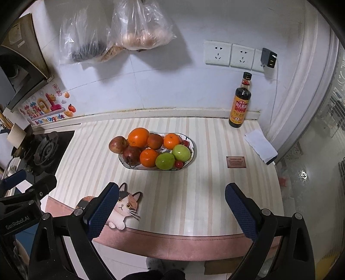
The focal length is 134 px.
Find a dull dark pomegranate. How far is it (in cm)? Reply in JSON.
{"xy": [131, 155], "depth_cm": 41.8}
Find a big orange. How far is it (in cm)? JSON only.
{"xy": [138, 137], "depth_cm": 44.9}
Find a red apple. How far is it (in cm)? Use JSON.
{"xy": [117, 144], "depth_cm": 42.4}
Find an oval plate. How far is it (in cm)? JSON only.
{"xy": [191, 155], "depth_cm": 44.2}
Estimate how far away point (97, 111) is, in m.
0.610
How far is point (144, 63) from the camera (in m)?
0.406
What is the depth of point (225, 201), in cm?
36.2
